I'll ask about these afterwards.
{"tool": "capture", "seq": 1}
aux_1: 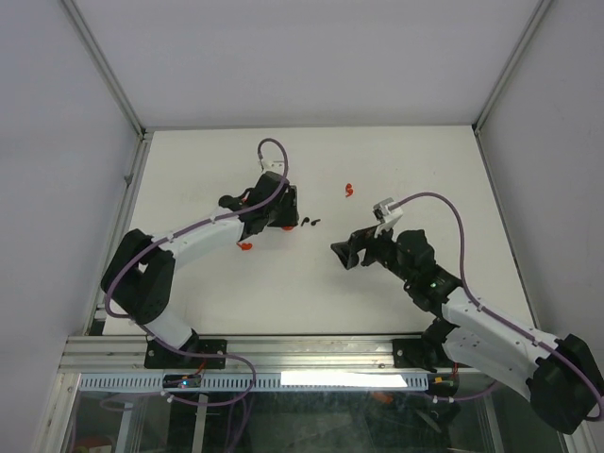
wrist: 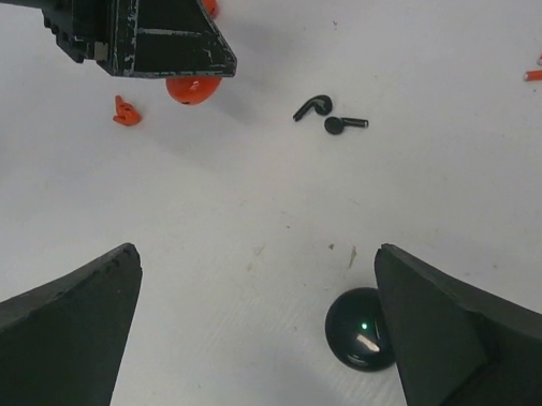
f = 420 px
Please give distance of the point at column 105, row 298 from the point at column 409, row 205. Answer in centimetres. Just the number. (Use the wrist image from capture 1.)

22.3

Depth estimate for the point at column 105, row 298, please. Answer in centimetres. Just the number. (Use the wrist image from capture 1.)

11.5

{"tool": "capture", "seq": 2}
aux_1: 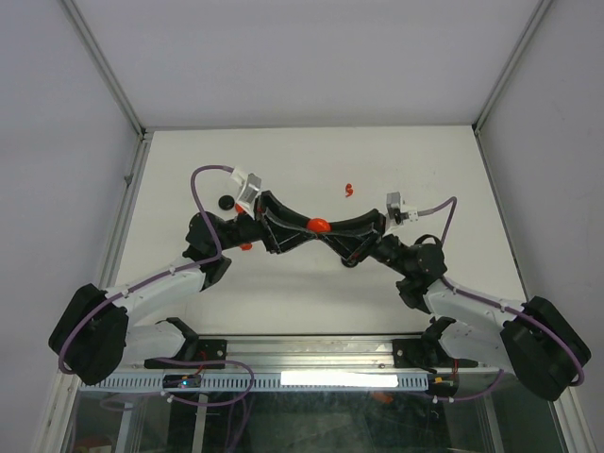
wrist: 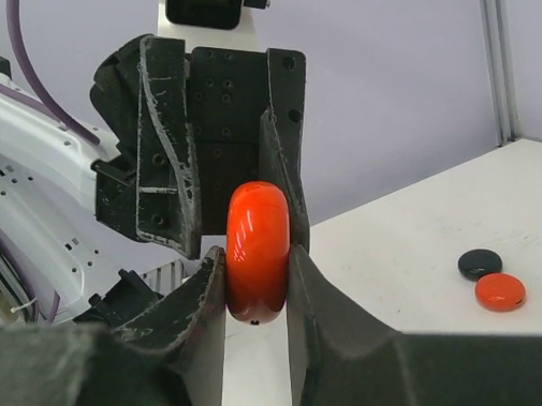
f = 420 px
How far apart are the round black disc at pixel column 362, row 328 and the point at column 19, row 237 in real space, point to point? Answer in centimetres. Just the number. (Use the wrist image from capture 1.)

32.0

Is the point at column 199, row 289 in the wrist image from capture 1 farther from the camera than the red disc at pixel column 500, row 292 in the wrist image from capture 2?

Nope

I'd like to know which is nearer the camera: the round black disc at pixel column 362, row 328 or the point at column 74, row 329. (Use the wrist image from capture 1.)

point at column 74, row 329

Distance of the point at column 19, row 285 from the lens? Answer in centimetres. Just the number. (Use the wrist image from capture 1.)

35.6

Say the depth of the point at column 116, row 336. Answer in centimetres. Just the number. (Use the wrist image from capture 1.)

12.4

